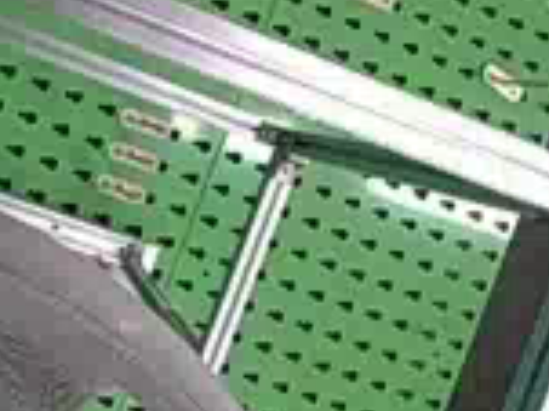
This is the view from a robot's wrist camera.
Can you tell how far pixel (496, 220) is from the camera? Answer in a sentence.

From the lens, pixel (496, 220) is about 133 cm away.

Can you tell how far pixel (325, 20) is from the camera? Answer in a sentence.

From the lens, pixel (325, 20) is about 118 cm away.

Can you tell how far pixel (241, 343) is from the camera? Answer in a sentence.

From the lens, pixel (241, 343) is about 120 cm away.

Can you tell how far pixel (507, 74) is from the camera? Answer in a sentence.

From the lens, pixel (507, 74) is about 130 cm away.

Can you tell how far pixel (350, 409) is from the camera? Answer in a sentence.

From the lens, pixel (350, 409) is about 128 cm away.

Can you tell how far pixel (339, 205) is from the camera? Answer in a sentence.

From the lens, pixel (339, 205) is about 123 cm away.

